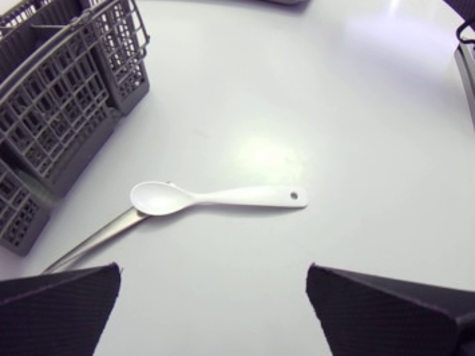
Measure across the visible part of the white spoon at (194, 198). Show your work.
True size ≈ 13.2 cm
Edges: (130, 198), (307, 198)
Size in pixels = 307 − 130 = 177 px
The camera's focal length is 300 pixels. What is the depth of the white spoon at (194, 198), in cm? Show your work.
Depth = focal length × true size / size in pixels = 300 × 13.2 / 177 = 22.4 cm
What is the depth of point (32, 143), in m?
0.180
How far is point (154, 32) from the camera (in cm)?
35.4
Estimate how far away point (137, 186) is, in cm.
22.1
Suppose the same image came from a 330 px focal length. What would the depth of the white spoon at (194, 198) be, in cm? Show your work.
Depth = focal length × true size / size in pixels = 330 × 13.2 / 177 = 24.6 cm
